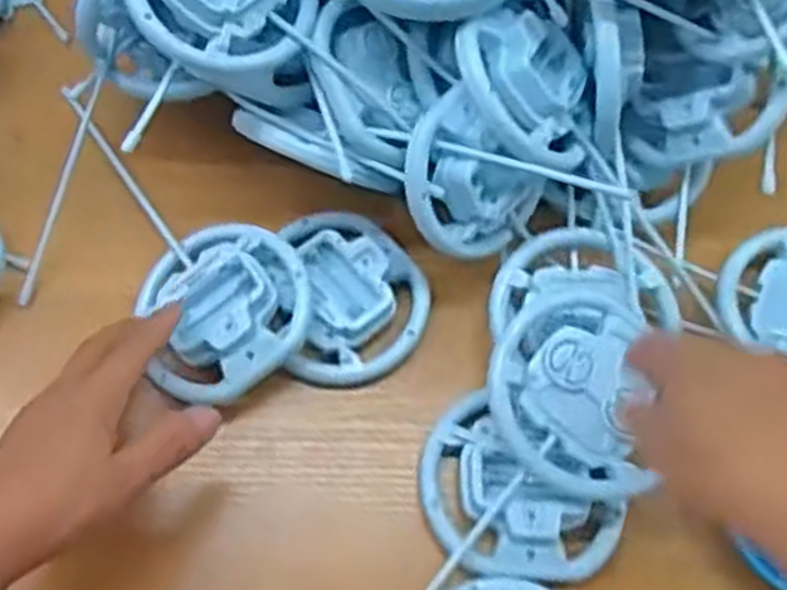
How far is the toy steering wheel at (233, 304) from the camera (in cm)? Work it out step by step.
Edge pixels: (222, 224), (222, 405)
Actual size ≈ 10.1 cm
Size in the image = 405 - 224 = 181 px
Focal length ≈ 980 px
Distance = focal length * actual size / size in the image = 980 * 10.1 / 181 = 54.7 cm
